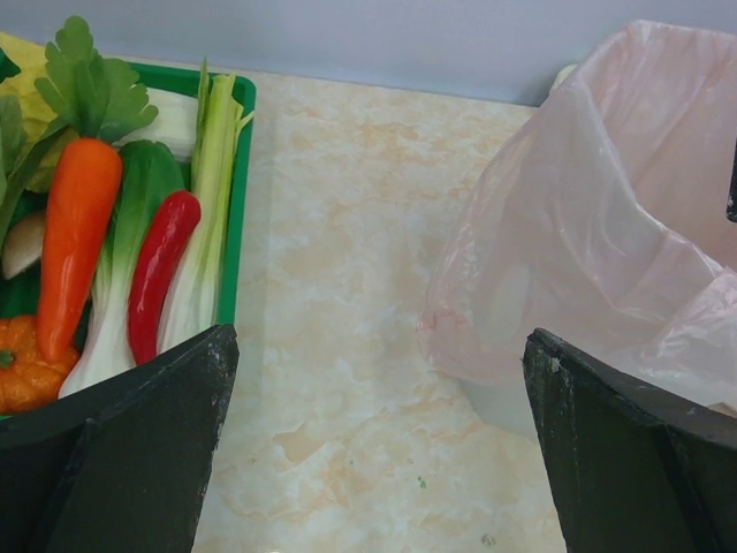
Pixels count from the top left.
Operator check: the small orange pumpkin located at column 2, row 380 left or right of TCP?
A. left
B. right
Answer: A
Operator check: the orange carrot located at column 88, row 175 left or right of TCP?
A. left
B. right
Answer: A
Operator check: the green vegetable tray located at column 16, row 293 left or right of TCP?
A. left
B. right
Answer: A
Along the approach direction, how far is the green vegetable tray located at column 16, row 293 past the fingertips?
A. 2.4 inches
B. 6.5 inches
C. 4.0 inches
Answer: B
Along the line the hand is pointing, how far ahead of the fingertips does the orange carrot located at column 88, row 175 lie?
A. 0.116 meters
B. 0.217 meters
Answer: B
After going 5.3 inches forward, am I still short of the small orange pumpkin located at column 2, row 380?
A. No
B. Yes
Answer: A
